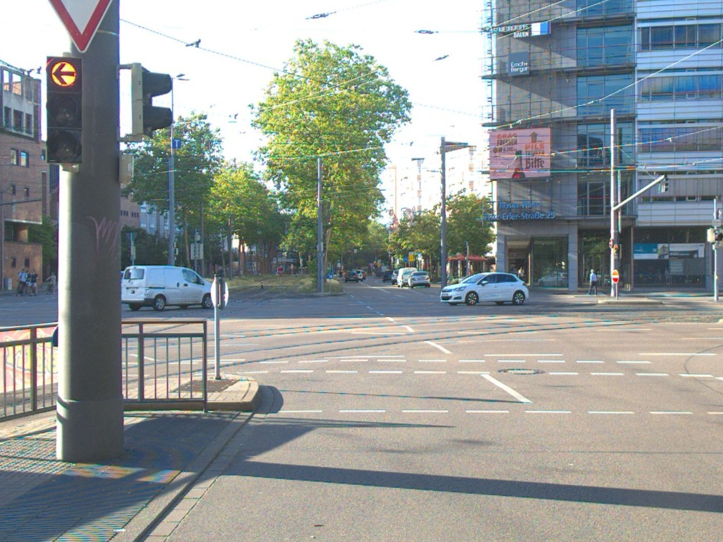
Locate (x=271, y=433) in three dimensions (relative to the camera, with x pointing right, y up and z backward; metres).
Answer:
(-0.87, -1.50, -8.77)

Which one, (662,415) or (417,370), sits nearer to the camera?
(662,415)

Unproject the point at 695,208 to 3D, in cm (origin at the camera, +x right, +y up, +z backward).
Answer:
(2223, 398, -5873)

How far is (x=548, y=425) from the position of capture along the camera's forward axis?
912cm

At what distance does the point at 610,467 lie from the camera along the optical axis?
7.13 m

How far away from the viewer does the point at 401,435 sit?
852cm

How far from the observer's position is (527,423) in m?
9.25

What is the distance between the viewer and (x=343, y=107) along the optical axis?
65478mm

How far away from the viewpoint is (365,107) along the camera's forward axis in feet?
226

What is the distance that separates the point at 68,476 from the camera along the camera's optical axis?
7.03 m

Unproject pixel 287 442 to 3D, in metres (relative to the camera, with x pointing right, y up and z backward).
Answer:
(-0.67, -1.50, -8.27)

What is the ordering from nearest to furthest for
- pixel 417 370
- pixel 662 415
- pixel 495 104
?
pixel 662 415, pixel 417 370, pixel 495 104

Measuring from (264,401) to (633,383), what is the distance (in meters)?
5.36

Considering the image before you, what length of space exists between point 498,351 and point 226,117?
32.4 ft

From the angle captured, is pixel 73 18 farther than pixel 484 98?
No

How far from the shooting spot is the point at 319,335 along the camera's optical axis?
876 inches

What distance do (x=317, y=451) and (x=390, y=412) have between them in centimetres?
222

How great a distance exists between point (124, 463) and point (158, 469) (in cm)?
39

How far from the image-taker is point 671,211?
194 ft

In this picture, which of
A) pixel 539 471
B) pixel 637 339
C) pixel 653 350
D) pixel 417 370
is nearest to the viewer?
pixel 539 471

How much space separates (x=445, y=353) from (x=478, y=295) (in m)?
24.2

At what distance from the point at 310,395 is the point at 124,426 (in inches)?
118

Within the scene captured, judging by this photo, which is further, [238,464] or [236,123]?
[236,123]
